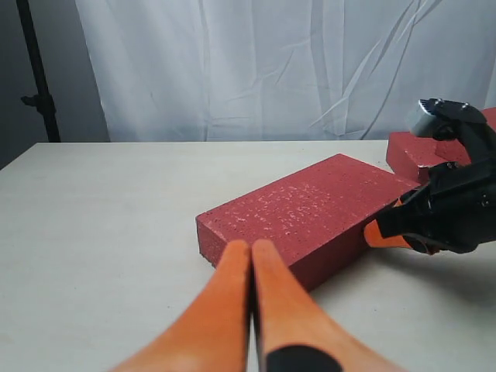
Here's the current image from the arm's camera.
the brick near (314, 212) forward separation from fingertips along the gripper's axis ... 0.259 m
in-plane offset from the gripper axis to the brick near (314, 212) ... 0.069 m right / 0.112 m down
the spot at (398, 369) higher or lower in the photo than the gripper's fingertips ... lower
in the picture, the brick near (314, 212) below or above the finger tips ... above
